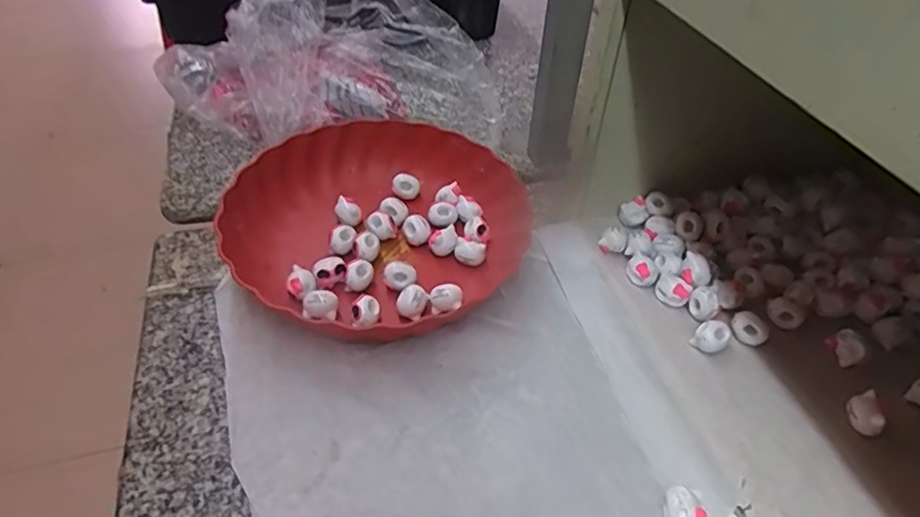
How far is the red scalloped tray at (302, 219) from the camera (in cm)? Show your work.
Edges: (214, 227), (532, 227)
Real size ≈ 27.3 cm
Size in pixels = 532 - 214 = 318 px
Focal length ≈ 580 px
Depth = focal length * real size / size in pixels = 580 * 27.3 / 318 = 49.8 cm
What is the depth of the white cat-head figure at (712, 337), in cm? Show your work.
Edges: (722, 321), (702, 352)
Real size ≈ 2.6 cm
Size in pixels = sqrt((722 - 702)^2 + (352 - 321)^2) = 37 px
Depth = focal length * real size / size in pixels = 580 * 2.6 / 37 = 40.8 cm
